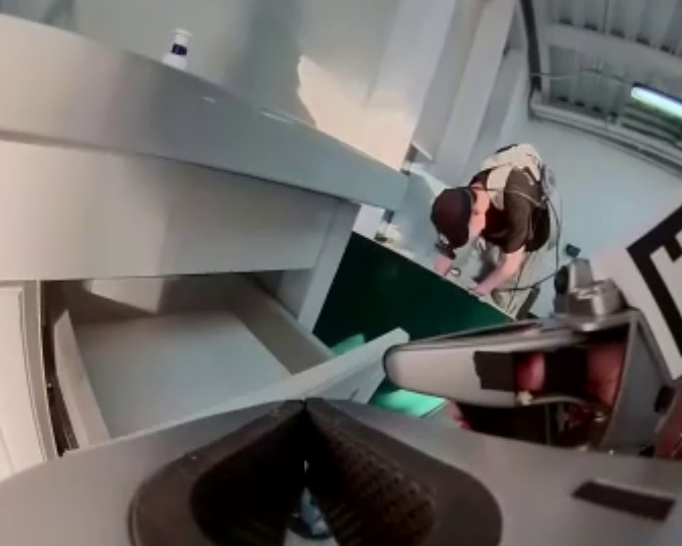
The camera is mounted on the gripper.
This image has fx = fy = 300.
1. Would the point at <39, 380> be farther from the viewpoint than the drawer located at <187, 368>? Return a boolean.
False
